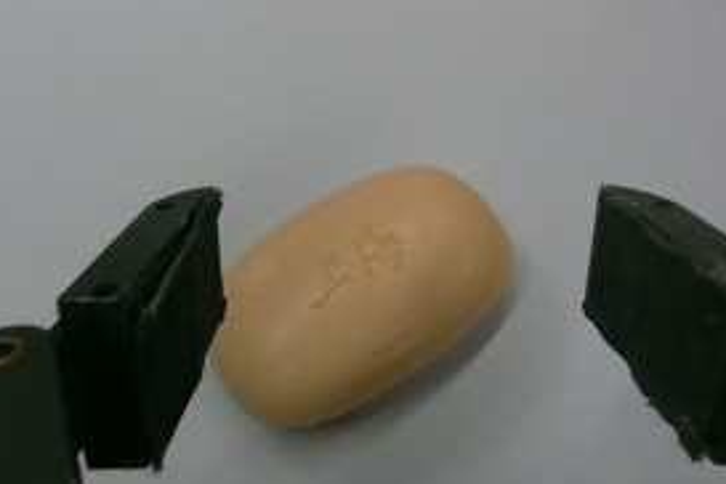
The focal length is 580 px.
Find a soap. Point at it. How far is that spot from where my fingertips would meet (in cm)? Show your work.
Where the fingertips would meet: at (411, 219), depth ~ 11.4 cm
Soap: at (363, 291), depth ~ 16.0 cm
Forward = object depth - fingertip depth = 16.0 - 11.4 = 4.6 cm
Right of the fingertips ~ -0.9 cm
Down from the fingertips ~ 2.3 cm
Distance = sqrt(forward**2 + right**2 + down**2) = sqrt(4.6**2 + (-0.9)**2 + 2.3**2) = 5.2 cm
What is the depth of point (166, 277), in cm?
7.6
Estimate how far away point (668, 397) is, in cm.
7.6
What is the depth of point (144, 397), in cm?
6.8
